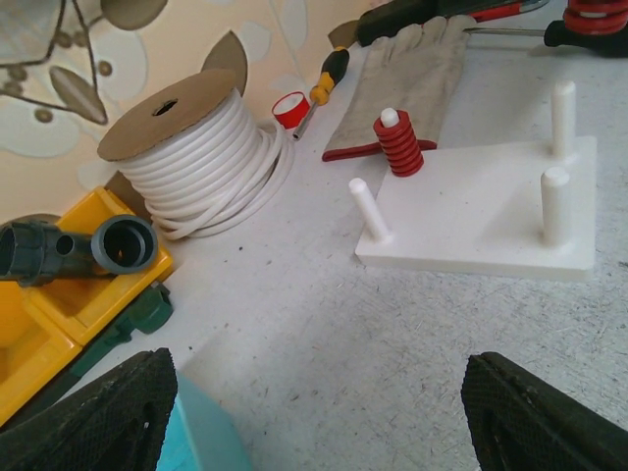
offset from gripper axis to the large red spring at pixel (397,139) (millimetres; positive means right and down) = (+59, -11)
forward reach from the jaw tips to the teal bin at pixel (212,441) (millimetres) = 75
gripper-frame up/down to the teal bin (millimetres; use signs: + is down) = +127
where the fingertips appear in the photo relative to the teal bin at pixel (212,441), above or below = above
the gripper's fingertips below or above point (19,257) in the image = below
